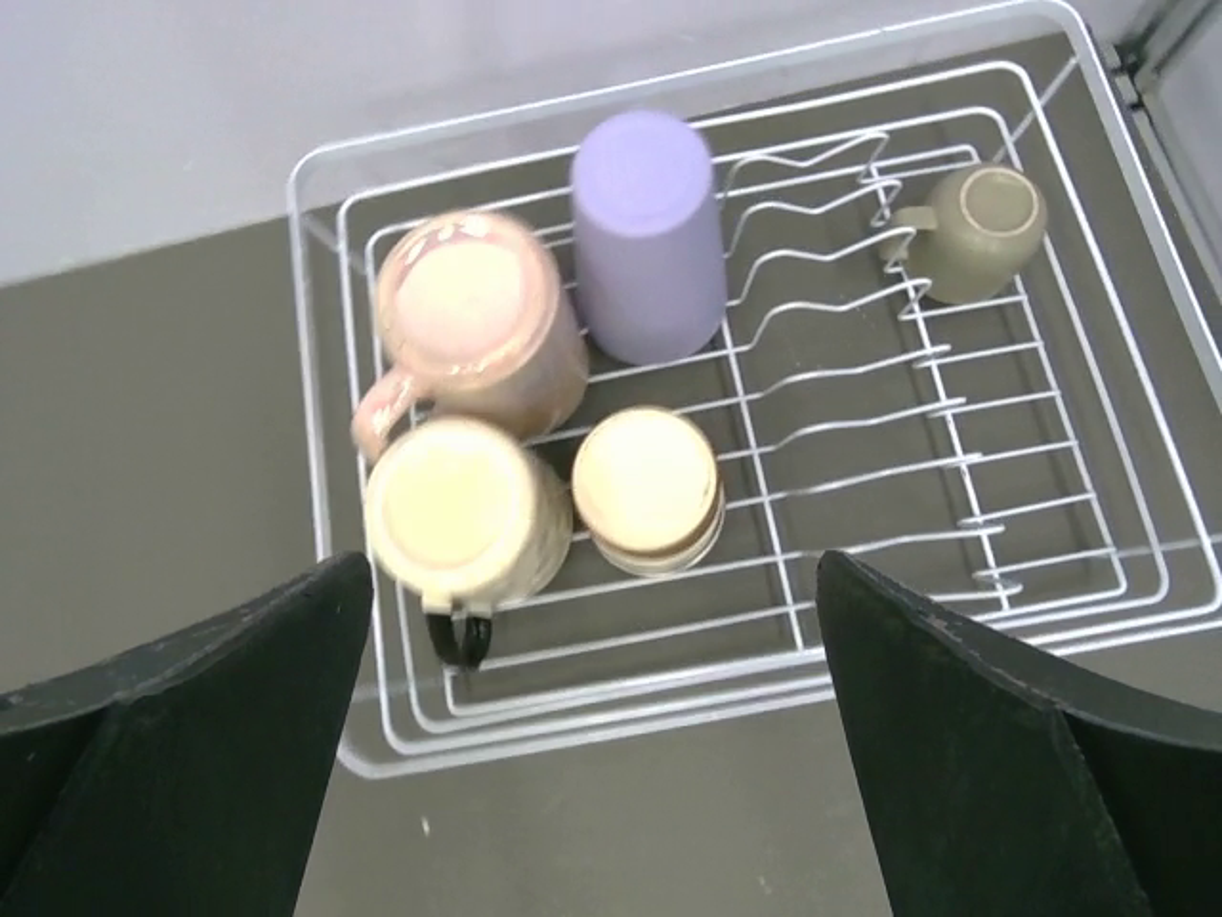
In OpenGL-style texture coordinates with v = 0 at the bottom of the image, which has the smaller v, the pale peach mug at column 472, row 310 or the dark handle?

The dark handle

Trimming the picture strip by strip from its top, does the pale peach mug survive longer than the dark handle?

No

